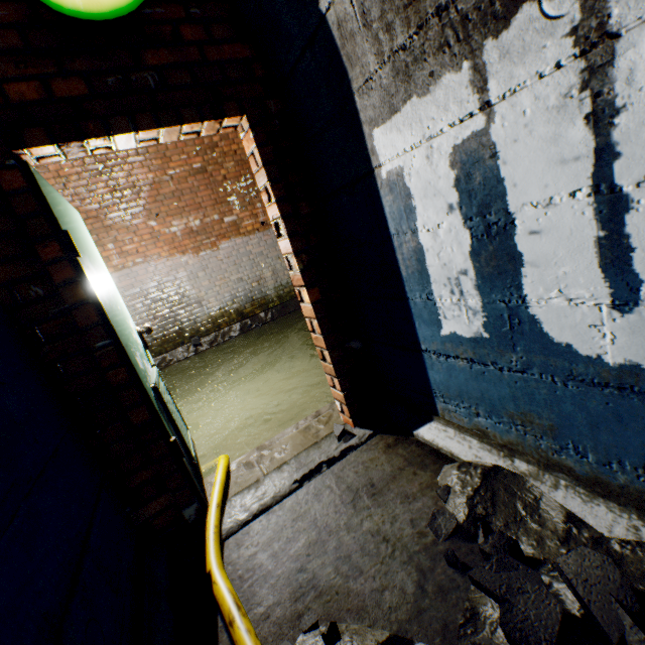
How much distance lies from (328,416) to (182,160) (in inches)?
212

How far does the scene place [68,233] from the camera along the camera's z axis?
5.06 ft

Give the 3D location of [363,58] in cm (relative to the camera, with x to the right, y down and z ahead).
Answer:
(17, -111, 136)

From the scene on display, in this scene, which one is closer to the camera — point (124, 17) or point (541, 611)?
point (541, 611)

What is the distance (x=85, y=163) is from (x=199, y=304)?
2.79 m

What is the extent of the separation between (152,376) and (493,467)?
6.84 feet

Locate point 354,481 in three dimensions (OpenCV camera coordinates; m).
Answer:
(0.19, 0.93, 1.89)

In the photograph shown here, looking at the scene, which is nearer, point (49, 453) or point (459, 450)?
point (49, 453)

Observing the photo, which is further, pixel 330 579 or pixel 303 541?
pixel 303 541

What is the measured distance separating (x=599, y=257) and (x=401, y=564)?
1.37 m

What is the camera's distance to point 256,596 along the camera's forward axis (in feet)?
4.72

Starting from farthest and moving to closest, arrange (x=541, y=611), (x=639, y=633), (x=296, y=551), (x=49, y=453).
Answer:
(x=296, y=551) > (x=49, y=453) > (x=541, y=611) > (x=639, y=633)

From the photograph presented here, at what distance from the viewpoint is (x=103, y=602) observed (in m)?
1.14

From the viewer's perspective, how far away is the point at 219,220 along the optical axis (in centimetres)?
634

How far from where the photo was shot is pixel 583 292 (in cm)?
102

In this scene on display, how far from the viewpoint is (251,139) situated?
1.86m

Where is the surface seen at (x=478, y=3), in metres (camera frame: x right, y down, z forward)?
(0.46, -0.93, 0.94)

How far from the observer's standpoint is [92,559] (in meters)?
1.20

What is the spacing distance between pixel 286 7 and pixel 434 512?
8.17 feet

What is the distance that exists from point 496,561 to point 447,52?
1788 millimetres

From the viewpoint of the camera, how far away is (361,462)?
2021mm

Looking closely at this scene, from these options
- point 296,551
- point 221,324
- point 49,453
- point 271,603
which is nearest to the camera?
point 49,453

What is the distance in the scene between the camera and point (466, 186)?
3.95ft
